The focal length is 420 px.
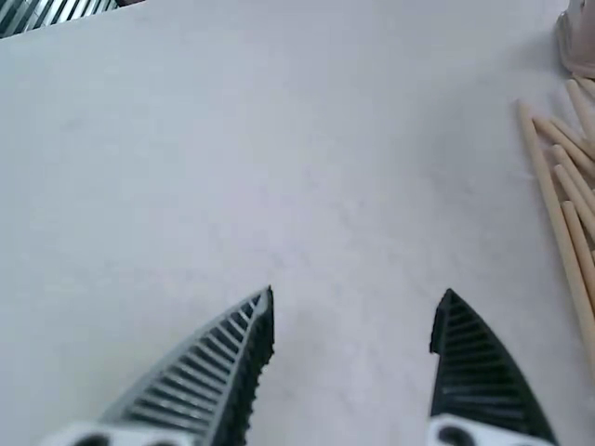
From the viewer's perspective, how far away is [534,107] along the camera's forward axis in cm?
24.2

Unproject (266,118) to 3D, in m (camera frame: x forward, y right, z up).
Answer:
(0.289, -0.022, 0.072)

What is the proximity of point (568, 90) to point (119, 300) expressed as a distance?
0.283m

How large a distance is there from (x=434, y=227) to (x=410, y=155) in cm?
5.0

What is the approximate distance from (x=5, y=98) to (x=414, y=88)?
0.362 m

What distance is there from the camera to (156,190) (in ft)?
0.906

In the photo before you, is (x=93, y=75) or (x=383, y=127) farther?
(x=93, y=75)

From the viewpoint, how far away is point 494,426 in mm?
82

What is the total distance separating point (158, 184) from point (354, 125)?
13.4 centimetres

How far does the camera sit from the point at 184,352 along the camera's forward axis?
9.9 cm

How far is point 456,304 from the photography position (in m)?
0.119

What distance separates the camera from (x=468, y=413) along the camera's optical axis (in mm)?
87

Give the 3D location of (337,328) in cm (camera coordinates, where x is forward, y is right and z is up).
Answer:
(19.9, 1.9, -5.0)

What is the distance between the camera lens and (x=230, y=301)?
22.0 cm

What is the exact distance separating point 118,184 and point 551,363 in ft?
0.877

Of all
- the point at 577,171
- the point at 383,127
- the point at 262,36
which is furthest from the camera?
the point at 262,36

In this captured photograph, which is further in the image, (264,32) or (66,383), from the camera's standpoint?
(264,32)

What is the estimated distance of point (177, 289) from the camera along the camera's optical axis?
0.232 metres

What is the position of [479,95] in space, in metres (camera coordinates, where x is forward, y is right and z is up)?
(0.256, 0.110, 0.078)

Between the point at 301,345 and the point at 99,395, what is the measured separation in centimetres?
10.5

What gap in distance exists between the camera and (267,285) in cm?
21.9

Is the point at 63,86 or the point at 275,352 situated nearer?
the point at 275,352

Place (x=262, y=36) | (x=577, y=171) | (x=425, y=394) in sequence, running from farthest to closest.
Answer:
(x=262, y=36) → (x=577, y=171) → (x=425, y=394)
